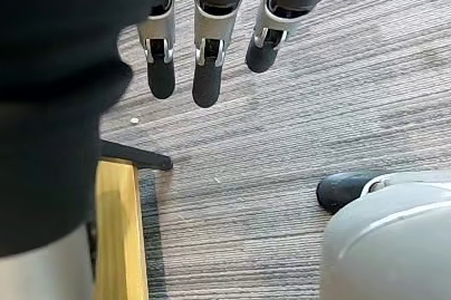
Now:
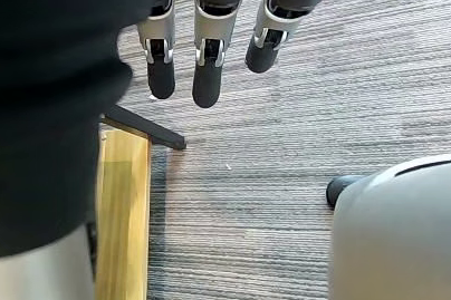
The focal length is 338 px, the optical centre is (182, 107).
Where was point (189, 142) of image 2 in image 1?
[175, 161]
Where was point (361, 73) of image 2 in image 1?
[332, 71]
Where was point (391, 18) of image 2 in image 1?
[353, 15]
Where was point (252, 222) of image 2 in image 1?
[249, 233]
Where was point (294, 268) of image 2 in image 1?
[295, 274]
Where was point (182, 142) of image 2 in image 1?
[168, 162]
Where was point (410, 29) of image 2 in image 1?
[373, 23]
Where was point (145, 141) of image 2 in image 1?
[130, 168]
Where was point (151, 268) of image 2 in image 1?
[153, 294]
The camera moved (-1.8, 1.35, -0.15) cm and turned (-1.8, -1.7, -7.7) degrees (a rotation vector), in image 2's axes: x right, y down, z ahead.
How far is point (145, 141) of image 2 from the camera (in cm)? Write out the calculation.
In image 1: (130, 168)
Lens distortion: small
Corrected for the turn = (130, 168) rotated by (1.8, 1.7, 7.7) degrees = (134, 150)
Shift in x = 134 - 145 = -11 px
Pixels from centre = 134 - 182 = -48 px
Depth = (focal length · move right - pixels from centre · move ahead) / shift = (338 · (-1.8) - (-48) · (-0.15)) / (-11) = (-608.4 - 7.2) / (-11) = -615.6 / (-11) = 56.0 cm
